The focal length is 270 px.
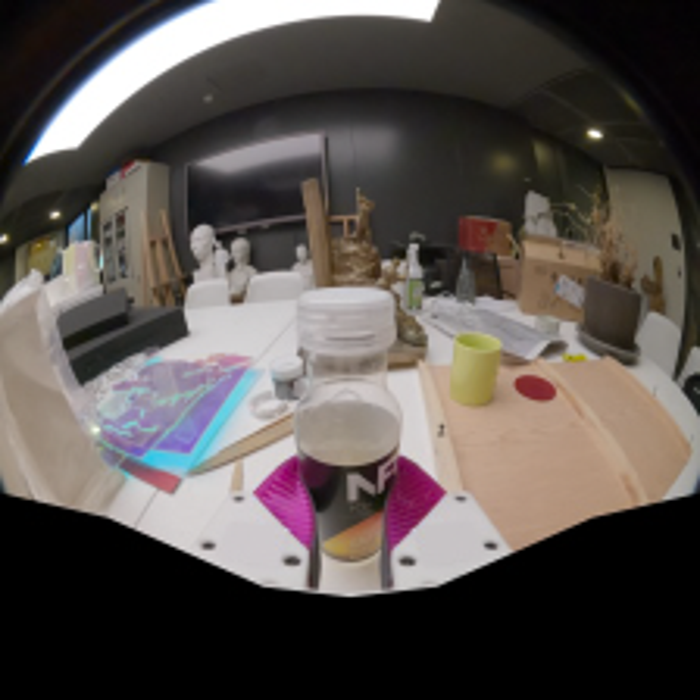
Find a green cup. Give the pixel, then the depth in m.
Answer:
(476, 370), 0.369 m

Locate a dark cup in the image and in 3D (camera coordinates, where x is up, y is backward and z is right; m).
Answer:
(348, 476), at (-0.050, -0.099, -0.001)

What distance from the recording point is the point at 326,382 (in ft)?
0.323

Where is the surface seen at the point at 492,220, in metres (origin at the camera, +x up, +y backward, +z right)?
(1.050, -1.838, 1.150)

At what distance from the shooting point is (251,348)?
672 mm

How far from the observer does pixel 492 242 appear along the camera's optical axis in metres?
1.889

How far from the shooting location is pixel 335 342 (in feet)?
0.294

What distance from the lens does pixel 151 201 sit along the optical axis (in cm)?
191.8

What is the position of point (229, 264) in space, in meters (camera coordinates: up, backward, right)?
(0.825, -2.392, -1.192)

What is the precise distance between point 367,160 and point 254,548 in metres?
2.693

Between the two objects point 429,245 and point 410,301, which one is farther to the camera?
point 429,245

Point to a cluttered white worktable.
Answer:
[220,501]

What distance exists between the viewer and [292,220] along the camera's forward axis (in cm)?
221.4

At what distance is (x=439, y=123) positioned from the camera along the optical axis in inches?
73.36

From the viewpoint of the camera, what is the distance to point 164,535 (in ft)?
0.590

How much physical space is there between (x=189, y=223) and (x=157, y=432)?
276.0cm

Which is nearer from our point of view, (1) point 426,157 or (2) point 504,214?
(1) point 426,157

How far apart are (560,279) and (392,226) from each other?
1.814 meters

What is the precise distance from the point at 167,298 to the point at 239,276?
0.881 metres

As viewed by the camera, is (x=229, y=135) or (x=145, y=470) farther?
(x=229, y=135)
